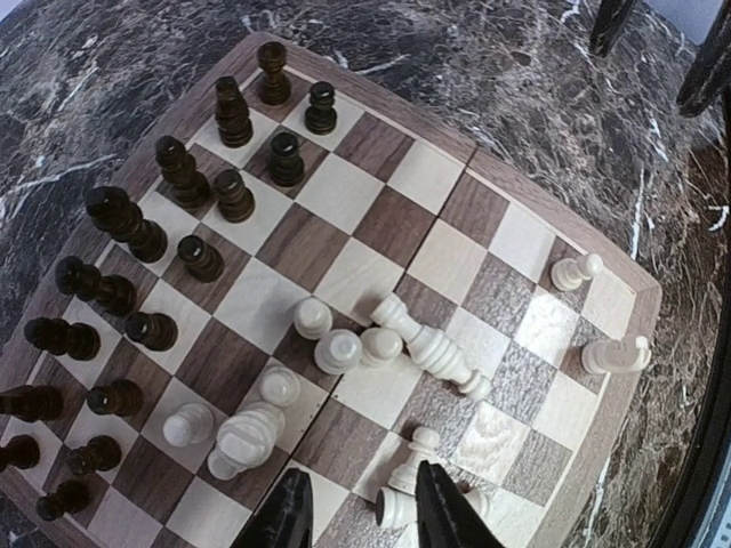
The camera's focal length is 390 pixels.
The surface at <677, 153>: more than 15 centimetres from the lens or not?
yep

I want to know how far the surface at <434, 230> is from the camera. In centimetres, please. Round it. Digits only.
17

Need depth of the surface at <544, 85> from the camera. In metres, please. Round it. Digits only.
0.24

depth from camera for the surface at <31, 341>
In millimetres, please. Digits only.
104

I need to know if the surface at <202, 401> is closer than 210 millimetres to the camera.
yep

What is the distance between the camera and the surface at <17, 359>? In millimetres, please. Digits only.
137

